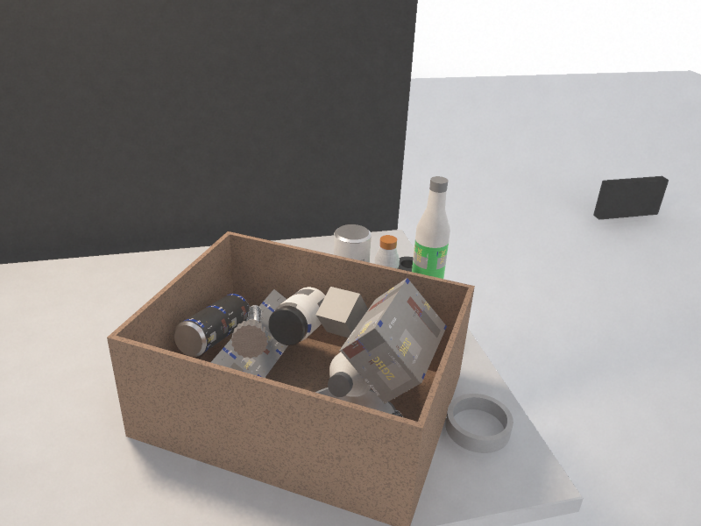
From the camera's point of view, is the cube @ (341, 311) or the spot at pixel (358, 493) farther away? the cube @ (341, 311)
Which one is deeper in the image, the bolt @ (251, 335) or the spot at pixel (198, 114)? the spot at pixel (198, 114)
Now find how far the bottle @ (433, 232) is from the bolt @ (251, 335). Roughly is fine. about 0.41m
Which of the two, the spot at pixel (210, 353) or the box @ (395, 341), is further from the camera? the spot at pixel (210, 353)
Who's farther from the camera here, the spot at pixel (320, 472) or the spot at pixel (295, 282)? the spot at pixel (295, 282)
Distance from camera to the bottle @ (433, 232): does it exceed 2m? no
